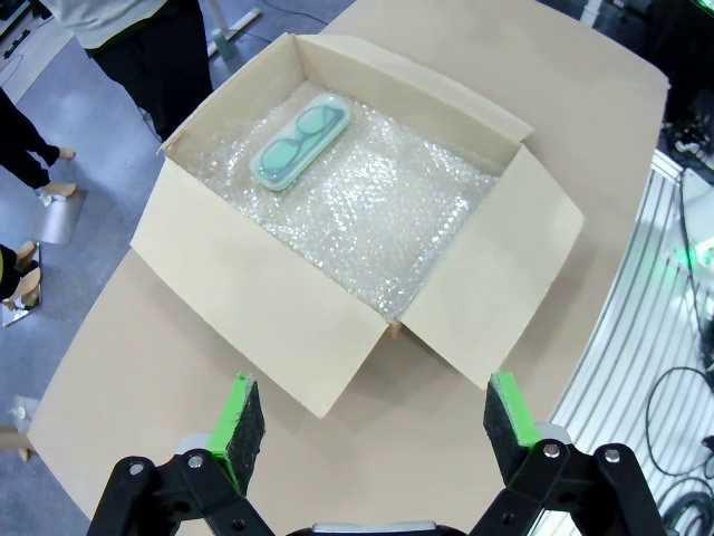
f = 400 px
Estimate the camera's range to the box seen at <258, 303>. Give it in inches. Roughly 16.4 in
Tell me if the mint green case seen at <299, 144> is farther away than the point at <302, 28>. No
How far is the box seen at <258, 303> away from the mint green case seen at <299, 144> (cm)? Roughly 22.4 cm
